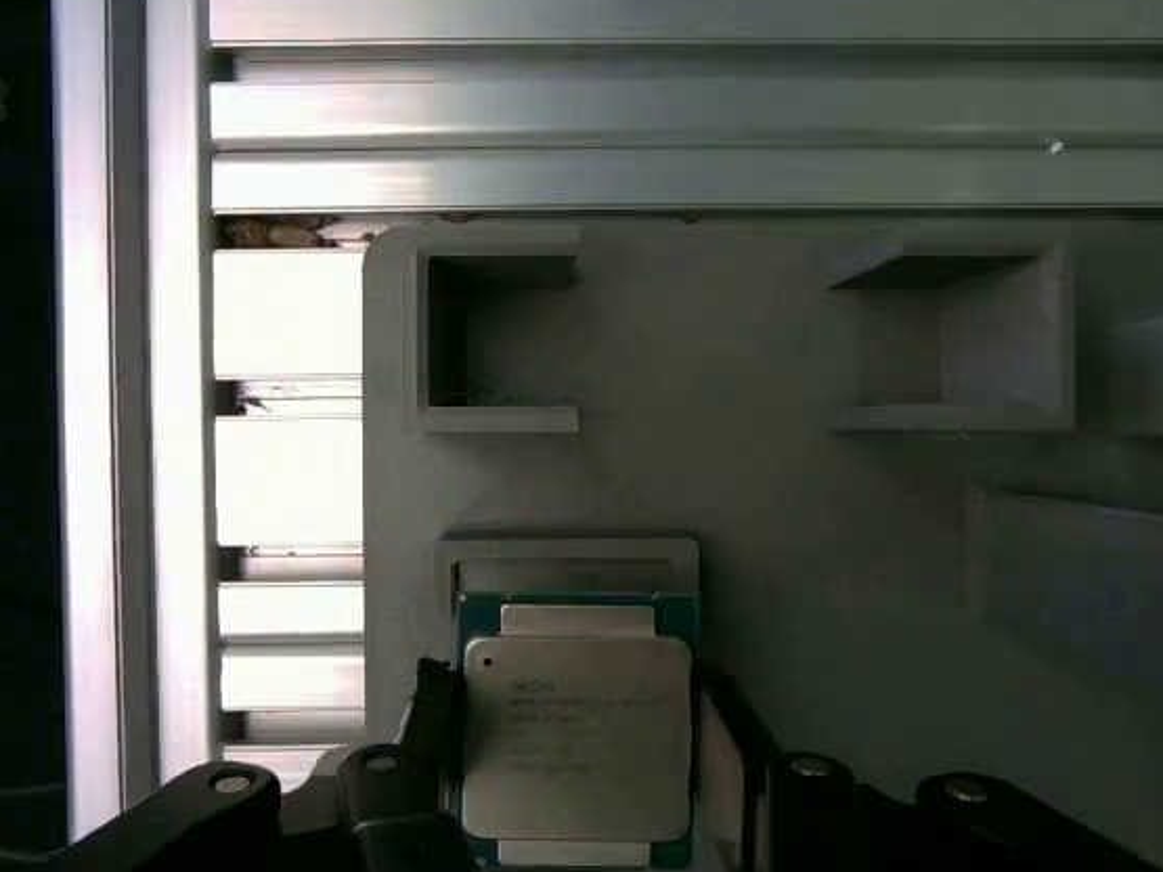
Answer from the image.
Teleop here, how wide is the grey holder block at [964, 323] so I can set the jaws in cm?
4.6
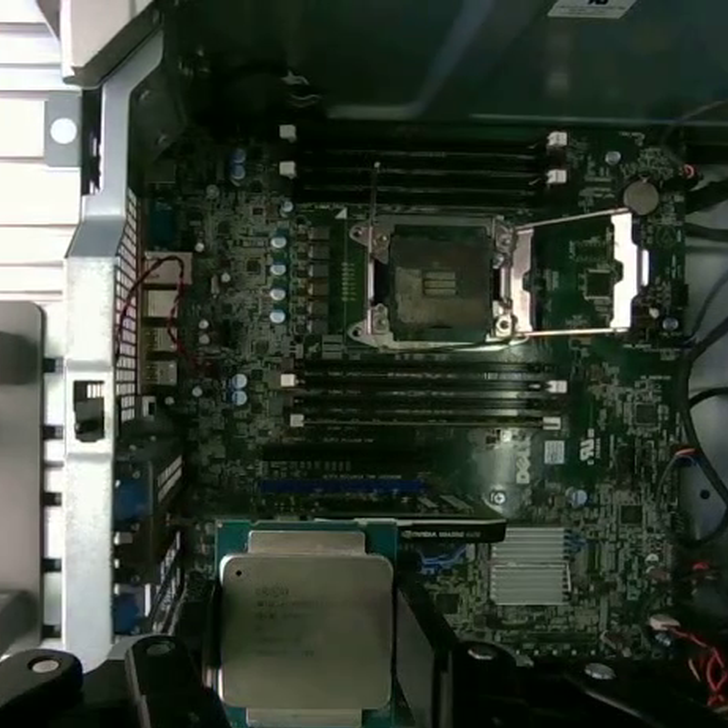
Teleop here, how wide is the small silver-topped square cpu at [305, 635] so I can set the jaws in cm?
4.1
